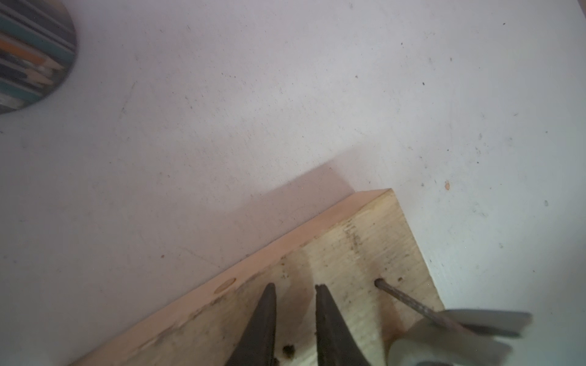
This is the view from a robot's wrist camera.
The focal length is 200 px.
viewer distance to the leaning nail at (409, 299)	100 mm
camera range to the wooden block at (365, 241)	109 mm
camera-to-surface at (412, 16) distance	179 mm
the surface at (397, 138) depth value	164 mm
